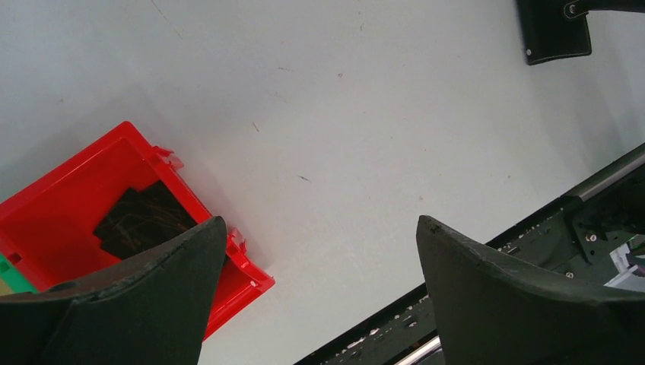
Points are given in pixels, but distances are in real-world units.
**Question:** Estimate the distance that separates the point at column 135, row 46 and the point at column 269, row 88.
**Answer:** 0.130m

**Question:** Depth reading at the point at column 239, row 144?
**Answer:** 0.328m

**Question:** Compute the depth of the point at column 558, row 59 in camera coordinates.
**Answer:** 0.401m

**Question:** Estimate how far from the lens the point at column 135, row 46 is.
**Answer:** 0.307m

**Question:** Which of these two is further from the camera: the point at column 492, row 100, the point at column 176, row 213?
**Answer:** the point at column 492, row 100

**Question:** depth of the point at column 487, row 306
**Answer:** 0.086m

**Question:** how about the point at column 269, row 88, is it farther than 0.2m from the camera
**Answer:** yes

